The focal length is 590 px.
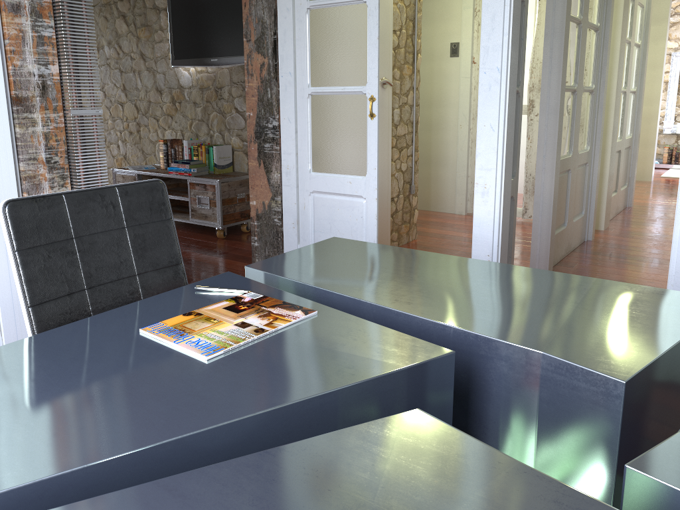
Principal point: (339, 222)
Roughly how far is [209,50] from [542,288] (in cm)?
418

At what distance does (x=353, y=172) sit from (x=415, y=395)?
2066 mm

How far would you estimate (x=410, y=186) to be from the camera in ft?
15.1

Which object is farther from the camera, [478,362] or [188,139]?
[188,139]

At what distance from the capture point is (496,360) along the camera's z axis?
1.17 meters

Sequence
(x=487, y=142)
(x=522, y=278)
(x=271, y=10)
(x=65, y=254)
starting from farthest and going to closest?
1. (x=271, y=10)
2. (x=487, y=142)
3. (x=522, y=278)
4. (x=65, y=254)

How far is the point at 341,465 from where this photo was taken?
76 cm

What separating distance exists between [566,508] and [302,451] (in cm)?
33

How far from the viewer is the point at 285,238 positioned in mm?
3364

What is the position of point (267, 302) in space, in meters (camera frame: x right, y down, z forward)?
(-0.17, 0.19, 1.36)

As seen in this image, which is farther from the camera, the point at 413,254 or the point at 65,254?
the point at 413,254

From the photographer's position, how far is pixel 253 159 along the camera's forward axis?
11.3 feet

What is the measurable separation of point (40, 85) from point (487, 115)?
1.73 metres

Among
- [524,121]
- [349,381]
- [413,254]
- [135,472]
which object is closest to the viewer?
[135,472]

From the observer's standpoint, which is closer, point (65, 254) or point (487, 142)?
point (65, 254)

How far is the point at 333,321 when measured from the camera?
126 centimetres

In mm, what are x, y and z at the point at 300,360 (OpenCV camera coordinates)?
(-72, 252, 1068)

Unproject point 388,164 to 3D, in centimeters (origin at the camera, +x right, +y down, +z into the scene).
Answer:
(35, -42, 423)

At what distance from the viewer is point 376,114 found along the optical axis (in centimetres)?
289

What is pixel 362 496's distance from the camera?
0.70m

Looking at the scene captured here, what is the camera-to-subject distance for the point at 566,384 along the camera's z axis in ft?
3.51

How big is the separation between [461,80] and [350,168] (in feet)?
9.55

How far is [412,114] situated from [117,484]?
3.97 meters
